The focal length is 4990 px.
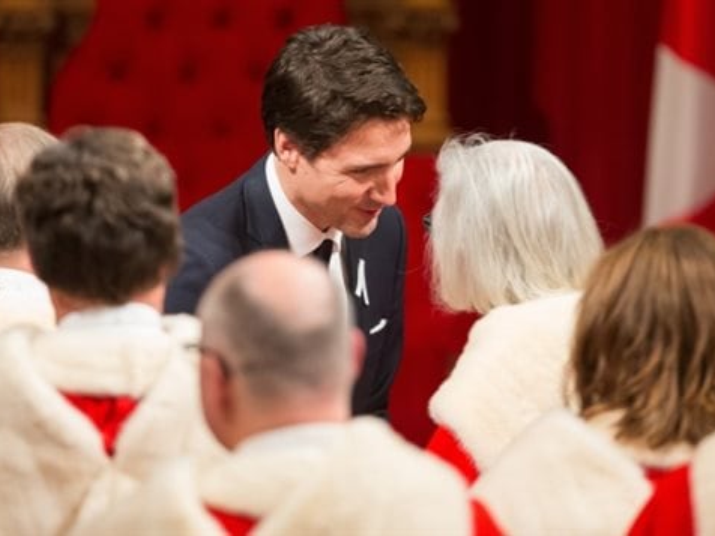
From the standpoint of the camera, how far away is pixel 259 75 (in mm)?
13655

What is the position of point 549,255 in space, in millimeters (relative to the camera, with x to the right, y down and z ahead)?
(294, -18, 7674)

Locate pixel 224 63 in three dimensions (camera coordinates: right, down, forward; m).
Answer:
(-0.37, -0.56, 13.71)

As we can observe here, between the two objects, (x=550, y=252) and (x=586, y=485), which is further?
(x=550, y=252)

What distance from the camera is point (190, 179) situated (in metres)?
13.5

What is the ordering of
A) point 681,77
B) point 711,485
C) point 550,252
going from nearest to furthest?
point 711,485, point 550,252, point 681,77

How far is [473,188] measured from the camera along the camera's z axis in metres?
7.79

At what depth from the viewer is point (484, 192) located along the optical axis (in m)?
7.78

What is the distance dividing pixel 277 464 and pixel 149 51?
8.73 metres

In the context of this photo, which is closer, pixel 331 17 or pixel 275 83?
pixel 275 83

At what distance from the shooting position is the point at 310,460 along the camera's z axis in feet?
16.5

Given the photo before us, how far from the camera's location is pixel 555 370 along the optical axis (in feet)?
23.5

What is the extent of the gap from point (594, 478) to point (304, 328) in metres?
0.95

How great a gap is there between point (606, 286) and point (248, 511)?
1153 mm

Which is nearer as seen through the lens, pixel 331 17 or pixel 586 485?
pixel 586 485

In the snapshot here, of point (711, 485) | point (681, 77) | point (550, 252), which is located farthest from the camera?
point (681, 77)

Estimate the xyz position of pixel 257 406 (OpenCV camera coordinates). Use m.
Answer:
(-0.10, 0.14, 5.09)

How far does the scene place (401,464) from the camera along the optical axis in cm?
510

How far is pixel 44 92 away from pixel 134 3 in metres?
0.43

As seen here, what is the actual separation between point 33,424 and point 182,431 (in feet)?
0.59

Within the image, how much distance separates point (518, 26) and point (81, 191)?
28.1 ft

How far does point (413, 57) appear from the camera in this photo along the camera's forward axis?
1356 centimetres

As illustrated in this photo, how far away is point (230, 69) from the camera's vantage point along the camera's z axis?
539 inches
